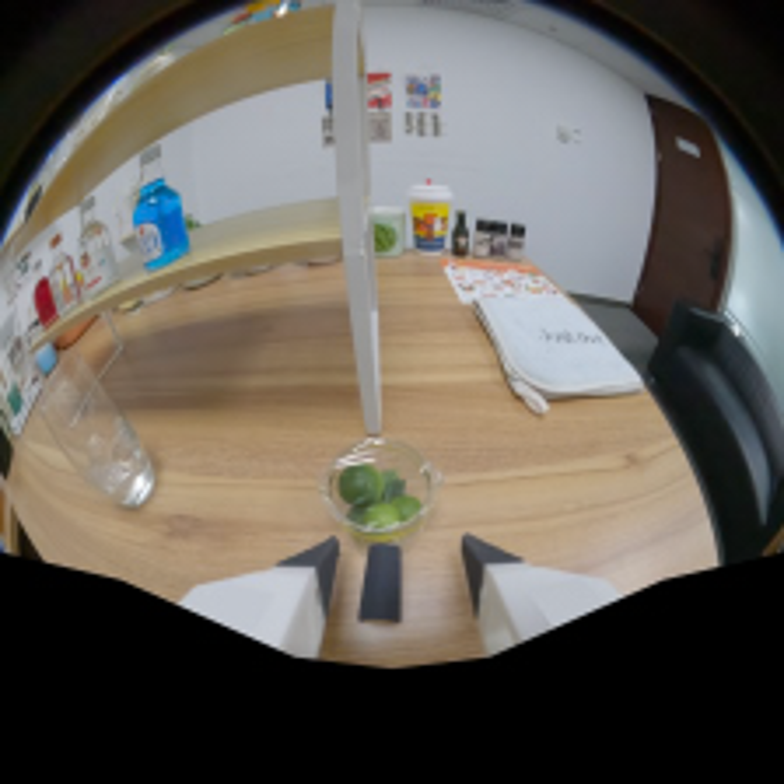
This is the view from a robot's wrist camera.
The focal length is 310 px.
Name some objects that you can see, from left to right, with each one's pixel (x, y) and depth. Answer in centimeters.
1. wooden shelf: [309, 229]; 16.2 cm
2. green lime: [383, 236]; 52.4 cm
3. white yellow plastic canister: [428, 204]; 48.4 cm
4. small dark sauce bottle: [460, 243]; 54.9 cm
5. orange patterned placemat: [470, 278]; 48.8 cm
6. spice jar: [481, 246]; 55.0 cm
7. spice jar: [498, 232]; 52.9 cm
8. spice jar: [516, 250]; 55.2 cm

